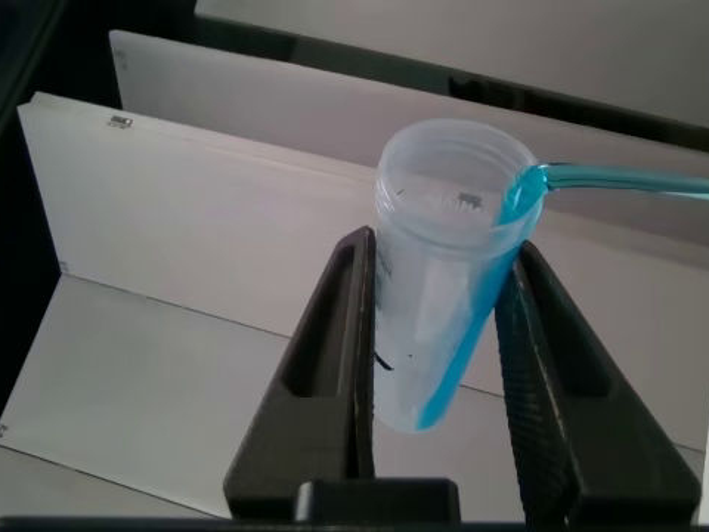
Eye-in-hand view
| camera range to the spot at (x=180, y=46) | 1123 mm |
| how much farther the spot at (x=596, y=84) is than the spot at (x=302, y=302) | 278 mm |
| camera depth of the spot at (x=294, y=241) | 961 mm |
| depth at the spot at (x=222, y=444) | 1066 mm |
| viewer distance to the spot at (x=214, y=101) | 1153 mm |
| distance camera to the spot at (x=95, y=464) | 1096 mm |
